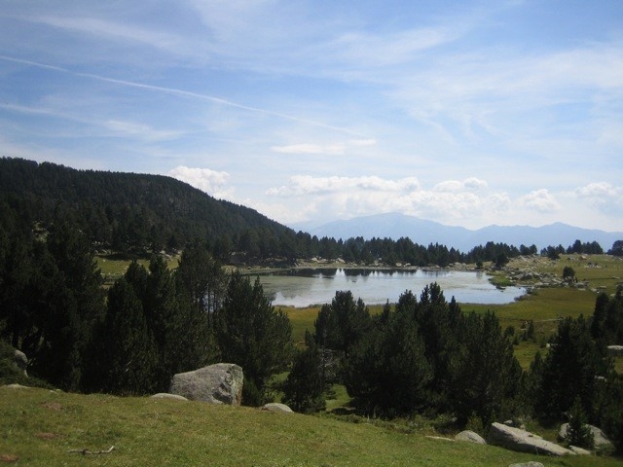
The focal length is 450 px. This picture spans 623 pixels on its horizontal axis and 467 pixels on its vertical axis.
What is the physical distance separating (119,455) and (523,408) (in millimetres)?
31388

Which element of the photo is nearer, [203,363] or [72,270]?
[203,363]

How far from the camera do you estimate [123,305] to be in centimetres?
3478

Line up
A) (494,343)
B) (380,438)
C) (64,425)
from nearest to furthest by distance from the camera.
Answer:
(64,425)
(380,438)
(494,343)

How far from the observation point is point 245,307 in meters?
48.4

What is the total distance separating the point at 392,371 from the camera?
141 feet

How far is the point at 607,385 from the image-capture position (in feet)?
119

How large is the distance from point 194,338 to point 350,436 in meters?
20.0

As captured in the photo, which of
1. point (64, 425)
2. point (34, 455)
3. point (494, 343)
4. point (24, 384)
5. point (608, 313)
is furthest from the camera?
point (608, 313)

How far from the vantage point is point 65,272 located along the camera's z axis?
163 feet

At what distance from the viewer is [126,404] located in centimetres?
2538

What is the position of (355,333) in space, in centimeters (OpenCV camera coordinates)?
(634, 1428, 6506)

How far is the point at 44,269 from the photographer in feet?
152

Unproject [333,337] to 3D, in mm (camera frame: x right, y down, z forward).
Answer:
(3068, 14522, 63688)

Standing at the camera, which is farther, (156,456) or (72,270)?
(72,270)

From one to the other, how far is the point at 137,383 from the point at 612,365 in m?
40.9

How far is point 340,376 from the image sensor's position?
53000 millimetres

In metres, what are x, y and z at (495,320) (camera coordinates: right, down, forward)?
(16.05, 7.58, 39.56)

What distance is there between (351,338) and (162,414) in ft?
146

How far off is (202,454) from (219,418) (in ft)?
22.8

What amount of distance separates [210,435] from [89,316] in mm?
31977

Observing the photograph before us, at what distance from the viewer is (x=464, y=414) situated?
1511 inches

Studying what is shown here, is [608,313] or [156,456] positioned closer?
[156,456]
